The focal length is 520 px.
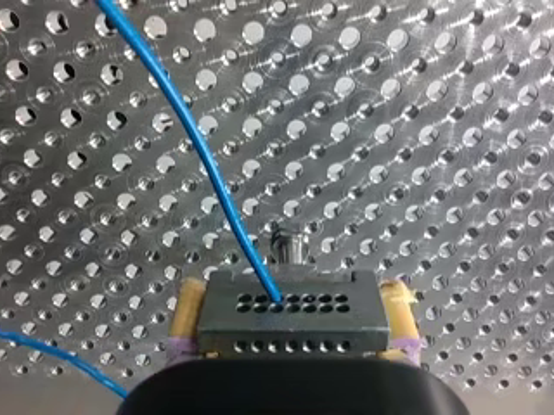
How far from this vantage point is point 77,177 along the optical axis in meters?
0.25

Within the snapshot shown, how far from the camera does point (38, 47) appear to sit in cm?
22.3

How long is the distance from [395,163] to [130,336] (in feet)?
0.56

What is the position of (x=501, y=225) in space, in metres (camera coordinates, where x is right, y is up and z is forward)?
(0.110, -0.009, 0.254)

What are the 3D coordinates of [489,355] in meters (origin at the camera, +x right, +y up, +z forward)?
(0.120, -0.084, 0.291)

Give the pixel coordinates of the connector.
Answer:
(291, 315)

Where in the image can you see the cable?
(203, 156)

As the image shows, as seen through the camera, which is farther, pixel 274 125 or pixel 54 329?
pixel 54 329

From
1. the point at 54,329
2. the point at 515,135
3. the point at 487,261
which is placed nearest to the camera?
the point at 515,135

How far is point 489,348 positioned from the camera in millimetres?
289

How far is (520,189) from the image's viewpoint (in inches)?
9.68

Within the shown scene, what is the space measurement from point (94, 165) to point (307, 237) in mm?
106

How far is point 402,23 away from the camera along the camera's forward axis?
0.21 metres

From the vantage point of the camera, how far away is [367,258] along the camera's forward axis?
263 mm

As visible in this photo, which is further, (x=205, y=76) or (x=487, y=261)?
(x=487, y=261)

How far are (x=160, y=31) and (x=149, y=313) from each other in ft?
0.47

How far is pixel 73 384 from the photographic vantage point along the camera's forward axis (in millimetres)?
303

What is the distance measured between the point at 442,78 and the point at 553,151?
0.210ft

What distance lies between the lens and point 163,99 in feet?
0.75
